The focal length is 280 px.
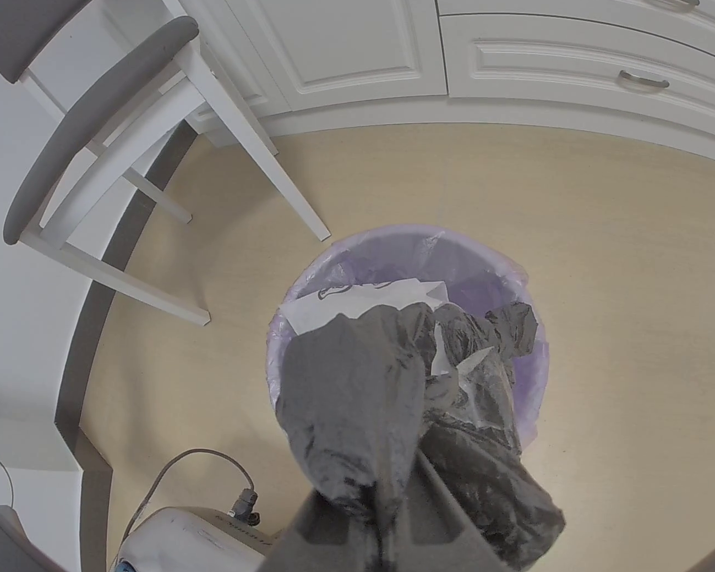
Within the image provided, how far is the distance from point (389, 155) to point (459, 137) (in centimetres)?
16.7

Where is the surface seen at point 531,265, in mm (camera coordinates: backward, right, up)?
(-433, 294, 35)

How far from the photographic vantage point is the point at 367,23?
16.62 inches

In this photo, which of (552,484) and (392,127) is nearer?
(552,484)

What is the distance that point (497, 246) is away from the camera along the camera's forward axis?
18.40 inches

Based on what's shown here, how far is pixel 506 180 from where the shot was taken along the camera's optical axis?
20.00 inches

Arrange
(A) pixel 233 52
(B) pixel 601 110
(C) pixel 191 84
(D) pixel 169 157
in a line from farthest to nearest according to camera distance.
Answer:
(D) pixel 169 157 > (A) pixel 233 52 > (B) pixel 601 110 > (C) pixel 191 84

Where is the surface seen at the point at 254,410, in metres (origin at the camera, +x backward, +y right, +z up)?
(-0.496, -0.195, -0.232)

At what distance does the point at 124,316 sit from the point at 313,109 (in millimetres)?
828

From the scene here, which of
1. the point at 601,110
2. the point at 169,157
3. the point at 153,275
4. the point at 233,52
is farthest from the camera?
the point at 169,157

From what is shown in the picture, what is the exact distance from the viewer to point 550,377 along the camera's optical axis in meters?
0.363

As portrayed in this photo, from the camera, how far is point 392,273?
0.281 meters

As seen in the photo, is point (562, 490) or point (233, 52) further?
point (233, 52)

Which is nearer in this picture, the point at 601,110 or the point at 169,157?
the point at 601,110

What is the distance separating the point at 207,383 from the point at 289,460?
246 millimetres

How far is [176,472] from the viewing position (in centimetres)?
49.9

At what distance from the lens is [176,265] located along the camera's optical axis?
28.76 inches

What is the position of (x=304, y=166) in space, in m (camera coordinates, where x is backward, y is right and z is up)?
(-0.706, -0.140, 0.310)

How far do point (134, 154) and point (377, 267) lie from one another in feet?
1.091

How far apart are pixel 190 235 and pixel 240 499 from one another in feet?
2.273

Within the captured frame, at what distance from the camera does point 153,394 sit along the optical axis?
23.40 inches

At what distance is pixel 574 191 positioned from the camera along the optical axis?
45.1 centimetres

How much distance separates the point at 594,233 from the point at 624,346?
0.674 feet
